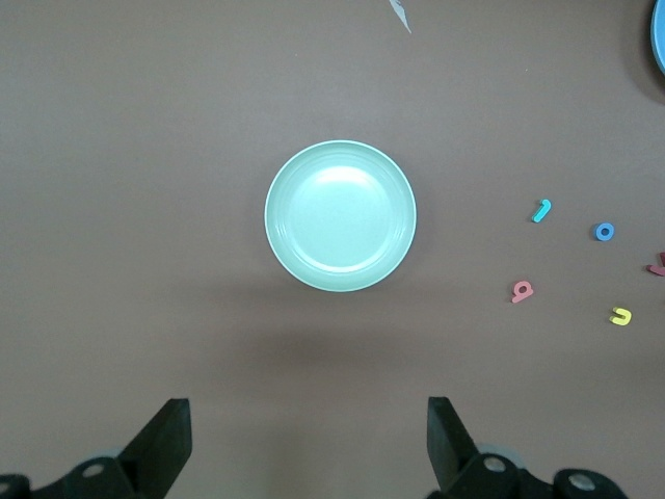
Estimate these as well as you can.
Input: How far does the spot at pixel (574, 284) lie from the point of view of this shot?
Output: roughly 56.9 cm
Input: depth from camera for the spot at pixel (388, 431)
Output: roughly 59.9 cm
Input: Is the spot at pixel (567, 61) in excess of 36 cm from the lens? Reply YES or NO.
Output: YES
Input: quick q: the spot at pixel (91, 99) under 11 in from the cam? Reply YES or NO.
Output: NO
